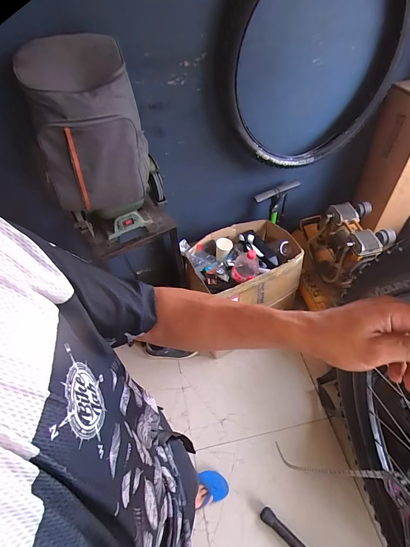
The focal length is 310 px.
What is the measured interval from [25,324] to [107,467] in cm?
15.7

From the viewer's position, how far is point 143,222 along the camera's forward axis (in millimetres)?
1068

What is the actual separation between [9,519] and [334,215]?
128.7cm

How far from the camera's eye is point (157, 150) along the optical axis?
1.110 meters

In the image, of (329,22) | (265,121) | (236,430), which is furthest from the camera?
(236,430)

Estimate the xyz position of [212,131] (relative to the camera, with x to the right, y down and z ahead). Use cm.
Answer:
(2.5, -48.4, 105.0)

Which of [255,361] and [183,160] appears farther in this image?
[255,361]

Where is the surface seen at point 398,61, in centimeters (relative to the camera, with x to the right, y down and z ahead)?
(62.6, -68.6, 99.8)

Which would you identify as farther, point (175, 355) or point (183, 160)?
point (175, 355)

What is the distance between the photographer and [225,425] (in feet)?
4.312

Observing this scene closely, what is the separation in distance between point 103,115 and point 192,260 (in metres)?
0.645

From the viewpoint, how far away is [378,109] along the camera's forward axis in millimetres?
1103

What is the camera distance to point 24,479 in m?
0.205

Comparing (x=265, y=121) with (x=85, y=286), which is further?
(x=265, y=121)

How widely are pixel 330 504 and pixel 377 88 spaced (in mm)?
1448

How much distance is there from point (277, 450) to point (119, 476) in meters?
1.117

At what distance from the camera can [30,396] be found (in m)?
0.223

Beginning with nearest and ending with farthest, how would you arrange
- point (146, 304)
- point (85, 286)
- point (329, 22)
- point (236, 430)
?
1. point (85, 286)
2. point (146, 304)
3. point (329, 22)
4. point (236, 430)

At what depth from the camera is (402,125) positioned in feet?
3.487

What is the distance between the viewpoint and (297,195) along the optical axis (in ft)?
4.419

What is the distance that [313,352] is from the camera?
313mm

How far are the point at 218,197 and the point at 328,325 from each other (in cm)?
105.2

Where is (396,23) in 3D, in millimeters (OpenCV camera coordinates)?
(552, -722, 893)
